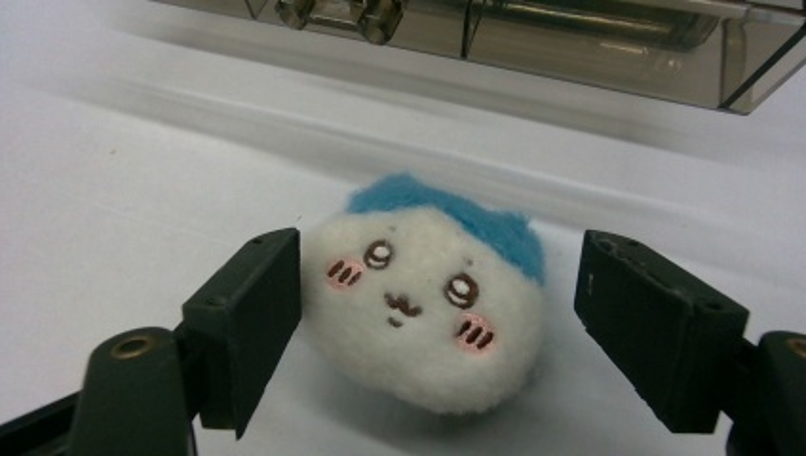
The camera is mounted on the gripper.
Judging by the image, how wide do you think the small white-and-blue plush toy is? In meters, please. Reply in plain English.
Looks like 0.057 m.
